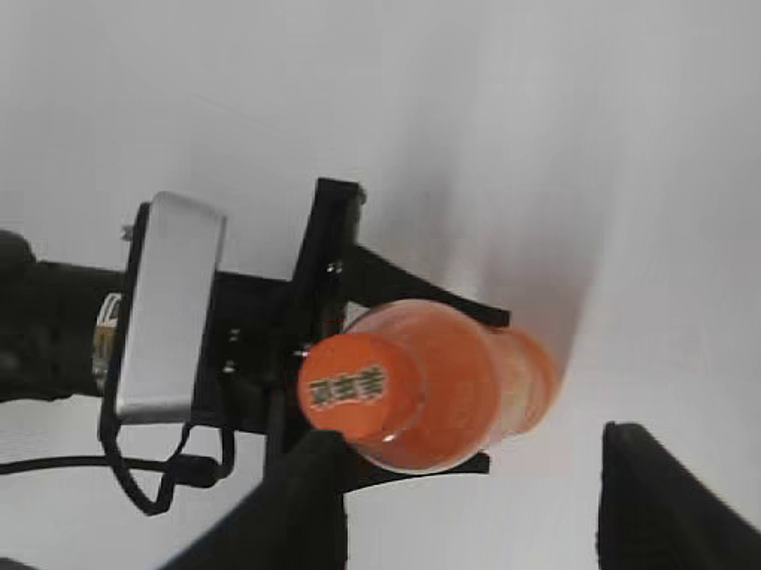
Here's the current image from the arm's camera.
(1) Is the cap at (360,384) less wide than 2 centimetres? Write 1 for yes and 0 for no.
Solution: 0
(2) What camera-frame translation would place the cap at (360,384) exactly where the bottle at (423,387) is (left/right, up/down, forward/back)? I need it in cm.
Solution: Right 1.6 centimetres / down 0.2 centimetres / forward 1.5 centimetres.
